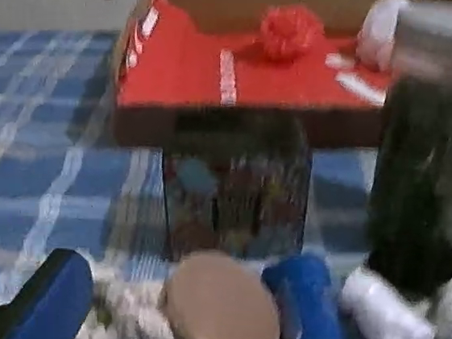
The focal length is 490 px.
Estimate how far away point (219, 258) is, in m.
0.211
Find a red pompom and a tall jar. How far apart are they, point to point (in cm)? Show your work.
Red pompom: pixel (289, 32), depth ≈ 47.4 cm
Tall jar: pixel (434, 141), depth ≈ 22.8 cm
Gap across the image ≈ 11.5 cm
Depth gap = 47.4 - 22.8 = 24.6 cm
Straight-line distance = √(gap across the image² + depth gap²) = √(11.5² + 24.6²) = 27.2 cm
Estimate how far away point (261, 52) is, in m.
0.526
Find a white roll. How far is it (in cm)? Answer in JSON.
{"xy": [386, 314], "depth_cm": 19.5}
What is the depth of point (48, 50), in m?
0.500
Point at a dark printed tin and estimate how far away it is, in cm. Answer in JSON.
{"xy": [237, 185], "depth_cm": 22.5}
